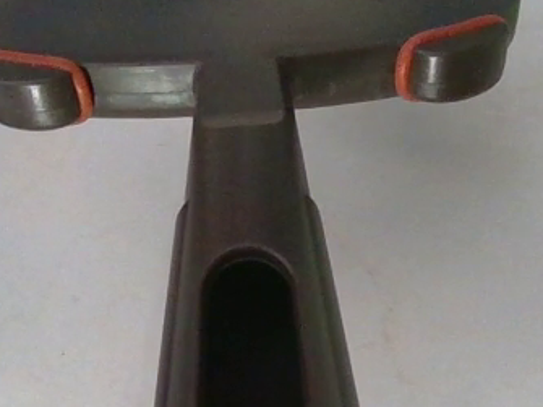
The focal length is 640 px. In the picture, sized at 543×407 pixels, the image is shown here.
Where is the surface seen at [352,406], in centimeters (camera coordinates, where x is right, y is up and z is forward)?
(0.9, -2.2, 6.8)

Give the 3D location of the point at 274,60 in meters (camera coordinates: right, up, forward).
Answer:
(0.001, 0.029, 0.134)

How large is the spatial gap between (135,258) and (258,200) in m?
0.21

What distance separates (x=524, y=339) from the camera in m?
0.20

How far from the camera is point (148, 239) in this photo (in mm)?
300

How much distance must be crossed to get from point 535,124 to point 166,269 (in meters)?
0.16

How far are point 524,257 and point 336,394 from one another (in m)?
0.17

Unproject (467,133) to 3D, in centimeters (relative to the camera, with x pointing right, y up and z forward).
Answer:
(7.7, 2.7, 25.1)

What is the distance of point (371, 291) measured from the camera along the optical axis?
231 mm

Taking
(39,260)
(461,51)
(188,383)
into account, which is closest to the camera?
(188,383)

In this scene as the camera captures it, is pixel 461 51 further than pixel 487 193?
No

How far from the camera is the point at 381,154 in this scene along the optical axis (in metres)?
0.27

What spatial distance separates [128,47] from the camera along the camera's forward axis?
0.14m

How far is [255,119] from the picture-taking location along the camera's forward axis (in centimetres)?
11.3

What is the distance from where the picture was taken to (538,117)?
241 millimetres

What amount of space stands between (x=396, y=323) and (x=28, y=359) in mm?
176

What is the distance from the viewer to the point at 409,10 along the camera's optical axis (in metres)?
0.15

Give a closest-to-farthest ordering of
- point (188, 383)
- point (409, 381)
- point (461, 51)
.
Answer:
point (188, 383)
point (461, 51)
point (409, 381)

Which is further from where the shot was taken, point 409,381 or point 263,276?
point 409,381

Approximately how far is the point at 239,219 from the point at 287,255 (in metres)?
0.01

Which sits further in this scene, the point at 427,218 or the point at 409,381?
the point at 427,218

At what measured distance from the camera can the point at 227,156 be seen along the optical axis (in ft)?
0.34

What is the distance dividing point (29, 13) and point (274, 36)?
6.3 cm
